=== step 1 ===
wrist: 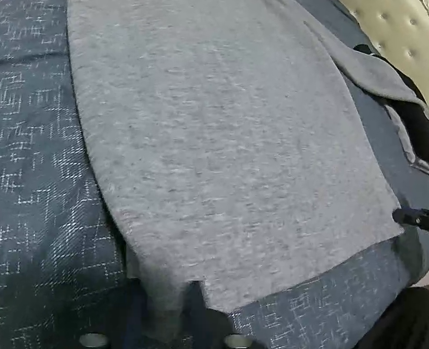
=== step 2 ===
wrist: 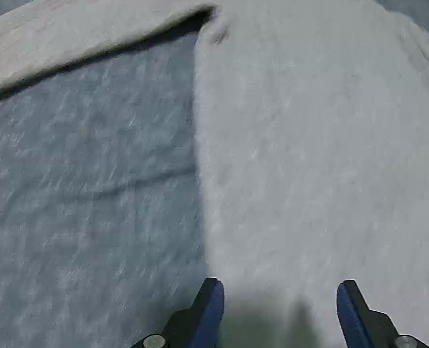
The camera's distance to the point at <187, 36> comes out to 11.1 inches.
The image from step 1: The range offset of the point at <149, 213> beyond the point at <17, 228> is 1.3 inches.
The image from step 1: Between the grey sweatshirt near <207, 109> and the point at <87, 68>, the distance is 3.2 inches.
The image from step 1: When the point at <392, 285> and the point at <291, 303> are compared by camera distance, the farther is the point at <392, 285>.
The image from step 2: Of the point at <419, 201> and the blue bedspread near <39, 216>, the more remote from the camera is the point at <419, 201>.
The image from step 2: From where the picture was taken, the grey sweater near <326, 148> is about 9.2 inches away.
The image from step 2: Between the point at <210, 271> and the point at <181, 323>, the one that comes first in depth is the point at <181, 323>.
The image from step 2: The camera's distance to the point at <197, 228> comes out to 7.4 inches.
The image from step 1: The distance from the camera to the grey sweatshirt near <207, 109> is 7.1 inches.
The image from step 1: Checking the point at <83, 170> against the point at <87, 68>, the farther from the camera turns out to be the point at <87, 68>.
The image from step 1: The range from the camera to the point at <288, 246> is 6.6 inches.
